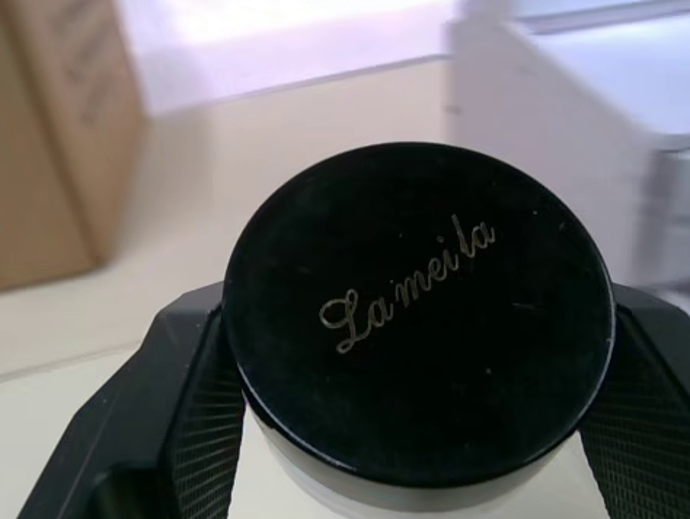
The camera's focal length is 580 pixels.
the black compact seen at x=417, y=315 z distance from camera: 7 centimeters.
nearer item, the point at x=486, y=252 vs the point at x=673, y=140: The point at x=486, y=252.
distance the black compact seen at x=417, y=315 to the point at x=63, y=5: 37 centimeters.
